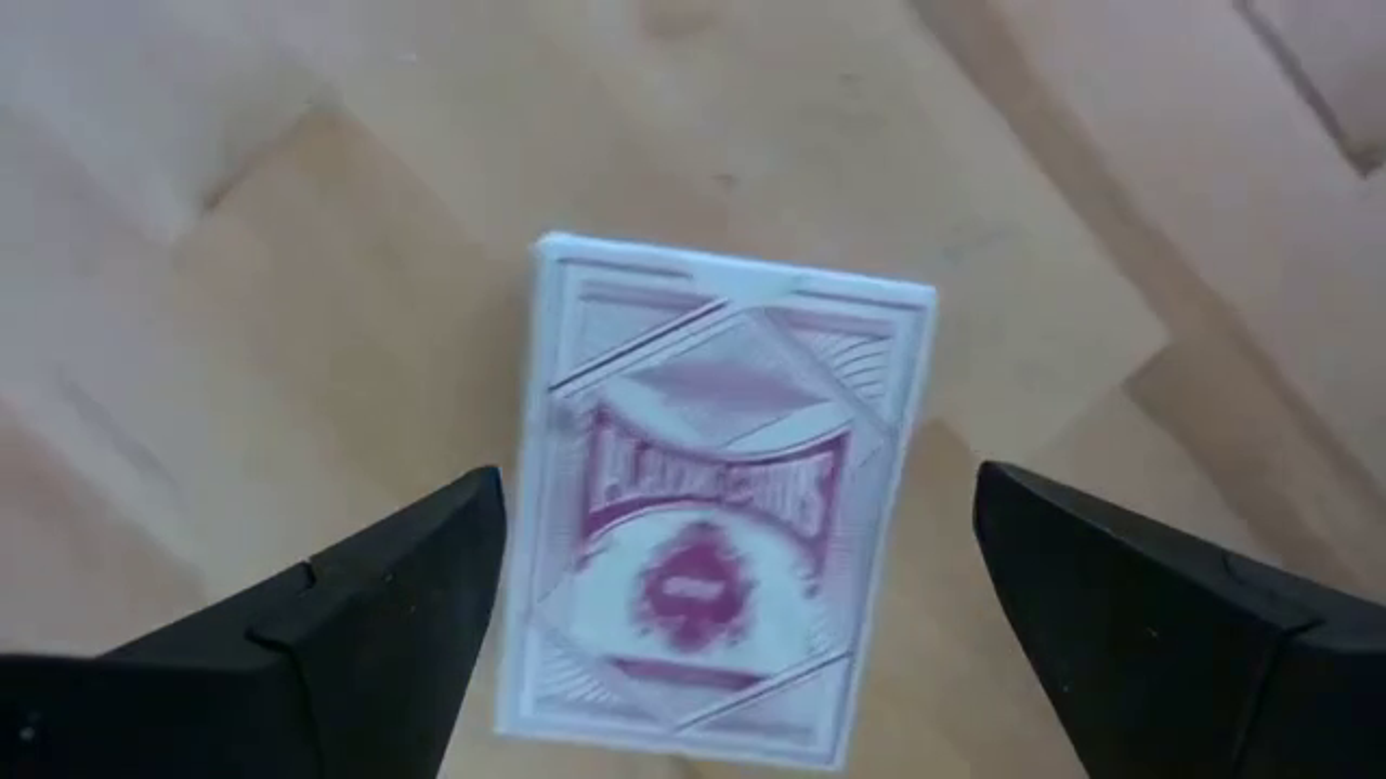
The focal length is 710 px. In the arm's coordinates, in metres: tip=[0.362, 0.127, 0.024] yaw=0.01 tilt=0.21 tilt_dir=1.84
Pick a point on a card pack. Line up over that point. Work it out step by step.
Card pack: pixel (717, 509)
Where the gripper would land: (756, 486)
Offset right in the image ~ -0.006 m
Offset up in the image ~ -0.004 m
Image right, in the arm's axes = (cos(yaw), sin(yaw)) = (cos(0.01), sin(0.01)) = (1.000, 0.010)
Image up, in the arm's axes = (-sin(yaw), cos(yaw)) = (-0.010, 1.000)
Move = offset right * image right + offset up * image up = -0.006 * (1.000, 0.010) + (-0.004) * (-0.010, 1.000) = (-0.006, -0.004) m
Target = tip + move = (0.362, 0.127) + (-0.006, -0.004) = (0.356, 0.123) m
Length of the move = sqrt((-0.006)**2 + (-0.004)**2) = 0.007 m
Lined up before moving (within 0.02 m)? 0.007 < 0.02, so yes
